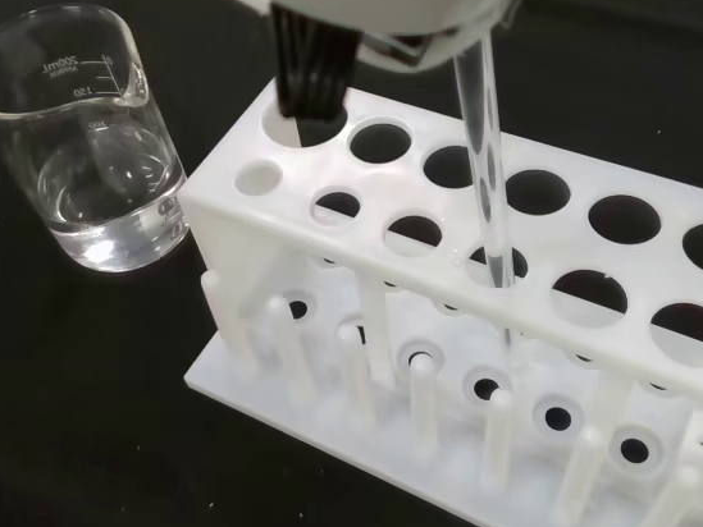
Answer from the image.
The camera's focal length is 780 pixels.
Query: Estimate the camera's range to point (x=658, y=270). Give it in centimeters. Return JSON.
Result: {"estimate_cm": 22.9}
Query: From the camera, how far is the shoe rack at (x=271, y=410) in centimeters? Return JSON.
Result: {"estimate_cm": null}
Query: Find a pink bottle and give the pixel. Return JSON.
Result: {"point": null}
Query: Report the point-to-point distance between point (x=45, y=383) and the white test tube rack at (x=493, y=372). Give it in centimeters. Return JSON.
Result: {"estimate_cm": 18.6}
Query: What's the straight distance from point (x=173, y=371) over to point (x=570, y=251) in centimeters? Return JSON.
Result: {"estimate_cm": 17.6}
